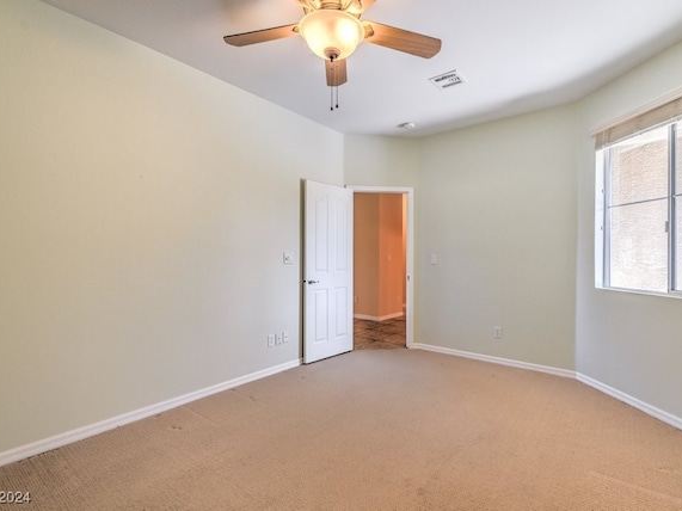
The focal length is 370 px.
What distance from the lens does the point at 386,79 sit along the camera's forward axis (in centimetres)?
308

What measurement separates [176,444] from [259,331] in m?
1.33

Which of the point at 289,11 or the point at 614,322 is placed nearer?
the point at 289,11

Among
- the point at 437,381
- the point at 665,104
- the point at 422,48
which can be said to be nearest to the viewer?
the point at 422,48

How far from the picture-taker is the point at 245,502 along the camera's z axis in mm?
1803

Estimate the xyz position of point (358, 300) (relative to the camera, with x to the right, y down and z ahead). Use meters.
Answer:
(0.33, 0.82, 6.81)

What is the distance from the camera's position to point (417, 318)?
467 centimetres

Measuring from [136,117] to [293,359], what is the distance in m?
2.61

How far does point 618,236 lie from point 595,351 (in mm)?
1037

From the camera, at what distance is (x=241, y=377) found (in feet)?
11.1

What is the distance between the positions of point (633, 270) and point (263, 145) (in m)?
3.41

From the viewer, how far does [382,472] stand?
2027 mm

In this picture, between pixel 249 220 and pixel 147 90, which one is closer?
pixel 147 90

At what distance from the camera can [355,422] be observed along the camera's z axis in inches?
104

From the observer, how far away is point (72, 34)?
235 centimetres

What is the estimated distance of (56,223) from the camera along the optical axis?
2300 millimetres

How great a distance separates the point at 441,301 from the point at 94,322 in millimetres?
3474

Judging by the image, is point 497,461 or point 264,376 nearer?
point 497,461

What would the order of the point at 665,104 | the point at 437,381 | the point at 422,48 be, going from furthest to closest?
the point at 437,381 → the point at 665,104 → the point at 422,48

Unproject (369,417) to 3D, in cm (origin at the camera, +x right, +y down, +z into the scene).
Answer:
(21, 118, 271)

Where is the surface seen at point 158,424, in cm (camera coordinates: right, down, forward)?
(-127, 117, 261)

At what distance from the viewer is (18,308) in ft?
7.06

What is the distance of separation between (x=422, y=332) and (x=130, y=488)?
11.3 ft
